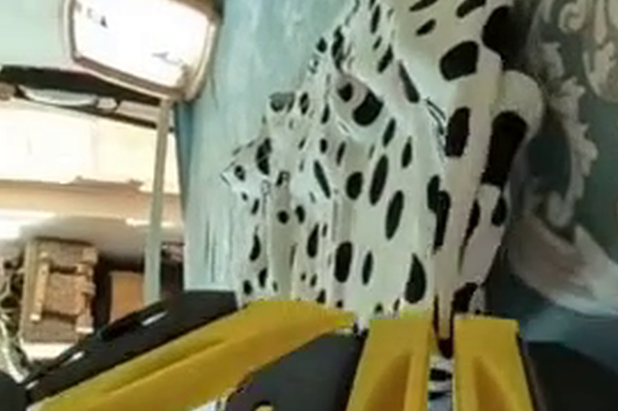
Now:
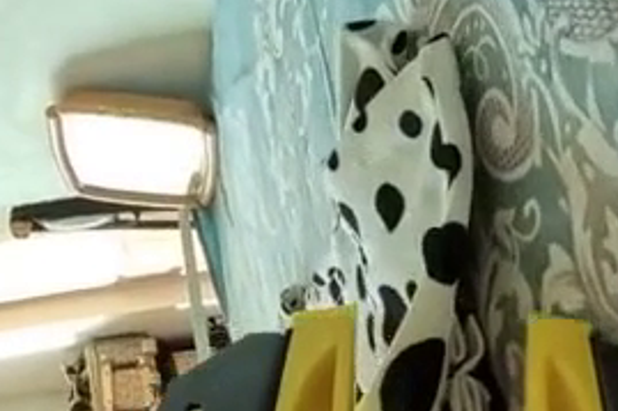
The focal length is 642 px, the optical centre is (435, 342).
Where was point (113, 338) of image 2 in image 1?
[57, 240]
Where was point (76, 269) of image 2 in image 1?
[42, 156]
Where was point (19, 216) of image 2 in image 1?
[6, 78]
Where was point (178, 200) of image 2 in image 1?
[163, 92]
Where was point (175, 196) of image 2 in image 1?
[162, 86]
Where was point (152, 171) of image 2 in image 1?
[147, 56]
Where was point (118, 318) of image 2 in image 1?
[66, 218]
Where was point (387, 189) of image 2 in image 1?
out of view
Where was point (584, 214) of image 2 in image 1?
out of view
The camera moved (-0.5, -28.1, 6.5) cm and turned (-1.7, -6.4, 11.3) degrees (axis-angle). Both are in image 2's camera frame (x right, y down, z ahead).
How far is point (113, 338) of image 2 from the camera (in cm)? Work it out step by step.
Match in image 1: (57, 240)
Lens distortion: too large to triangulate
Estimated depth: about 371.1 cm
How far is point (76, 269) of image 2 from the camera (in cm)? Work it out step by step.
Match in image 1: (42, 156)
Lens distortion: too large to triangulate
Estimated depth: about 301.2 cm
